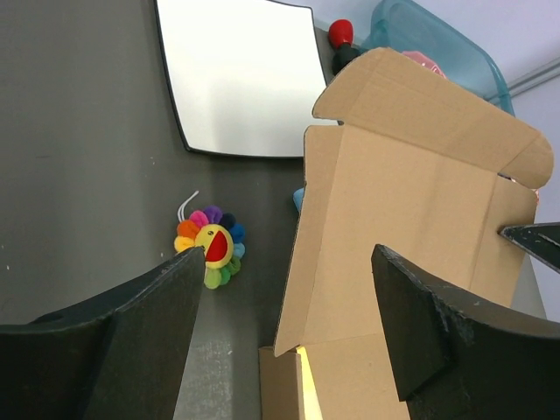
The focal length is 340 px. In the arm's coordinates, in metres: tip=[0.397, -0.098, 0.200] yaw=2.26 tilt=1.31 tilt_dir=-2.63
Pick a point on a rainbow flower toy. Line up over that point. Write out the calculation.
Rainbow flower toy: at (213, 229)
Going straight down, the gripper lands at: (169, 298)
Gap right in the picture ≈ 0.025 m
Gap up in the picture ≈ 0.060 m
Picture right, in the arm's axes = (cos(yaw), sin(yaw)) = (cos(2.26), sin(2.26)) = (-0.636, 0.772)
Picture up, in the arm's axes = (-sin(yaw), cos(yaw)) = (-0.772, -0.636)
Move = gap right · picture right + gap up · picture up = 0.025 · (-0.636, 0.772) + 0.060 · (-0.772, -0.636) = (-0.062, -0.019) m
Goal = tip + move = (0.397, -0.098) + (-0.062, -0.019) = (0.335, -0.117) m
Length of the move = √((-0.062)² + (-0.019)²) = 0.065 m
Already lined up (within 0.02 m)? 0.065 ≥ 0.02, so no
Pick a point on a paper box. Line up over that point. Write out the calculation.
Paper box: at (403, 178)
Going straight down, the gripper lands at: (169, 298)
Gap right in the picture ≈ 0.160 m
Gap up in the picture ≈ 0.104 m
Picture right, in the arm's axes = (cos(yaw), sin(yaw)) = (cos(2.26), sin(2.26)) = (-0.636, 0.772)
Picture up, in the arm's axes = (-sin(yaw), cos(yaw)) = (-0.772, -0.636)
Move = gap right · picture right + gap up · picture up = 0.160 · (-0.636, 0.772) + 0.104 · (-0.772, -0.636) = (-0.182, 0.057) m
Goal = tip + move = (0.397, -0.098) + (-0.182, 0.057) = (0.215, -0.041) m
Length of the move = √((-0.182)² + 0.057²) = 0.191 m
Already lined up (within 0.02 m)? 0.191 ≥ 0.02, so no
